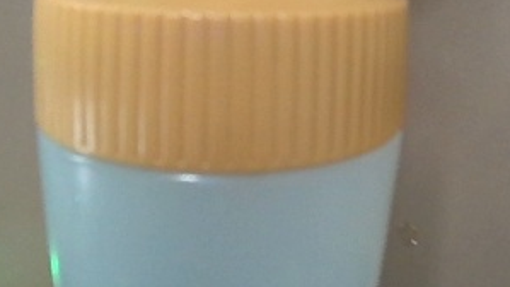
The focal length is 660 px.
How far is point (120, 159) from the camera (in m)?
0.074
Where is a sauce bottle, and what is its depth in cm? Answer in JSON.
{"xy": [217, 199], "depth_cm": 7.5}
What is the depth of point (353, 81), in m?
0.079
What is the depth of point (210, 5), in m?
0.073
